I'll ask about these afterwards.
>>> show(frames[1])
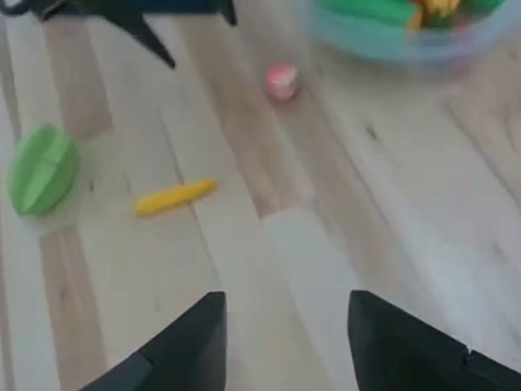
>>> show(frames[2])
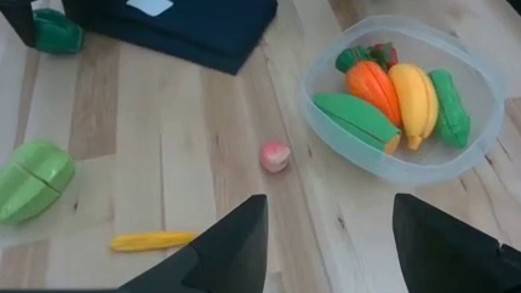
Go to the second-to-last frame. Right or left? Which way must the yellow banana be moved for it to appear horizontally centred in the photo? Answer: right
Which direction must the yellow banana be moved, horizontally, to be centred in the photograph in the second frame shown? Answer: left
